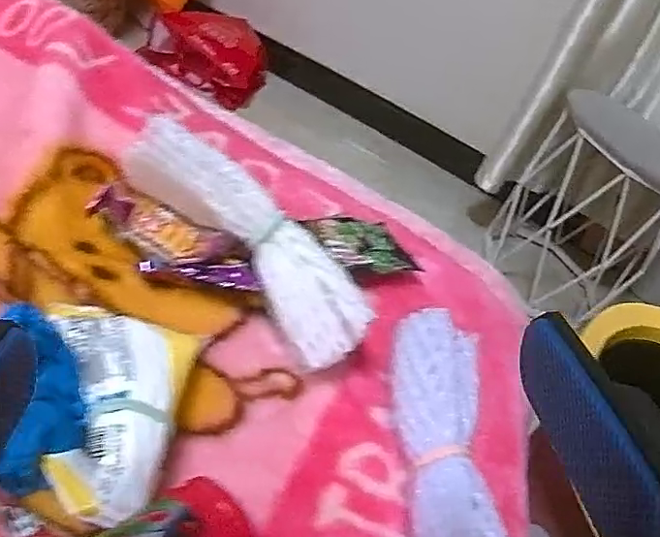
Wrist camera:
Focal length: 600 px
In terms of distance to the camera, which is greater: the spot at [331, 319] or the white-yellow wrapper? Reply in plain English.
Between the spot at [331, 319] and the white-yellow wrapper, the object deeper in the scene is the spot at [331, 319].
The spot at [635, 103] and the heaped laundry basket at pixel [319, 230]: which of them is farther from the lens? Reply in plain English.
I don't see any heaped laundry basket in this image.
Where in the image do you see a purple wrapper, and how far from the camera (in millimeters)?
[174, 241], 288 mm
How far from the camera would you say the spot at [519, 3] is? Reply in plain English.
Relative to the camera, the spot at [519, 3] sits at a depth of 1306 mm.
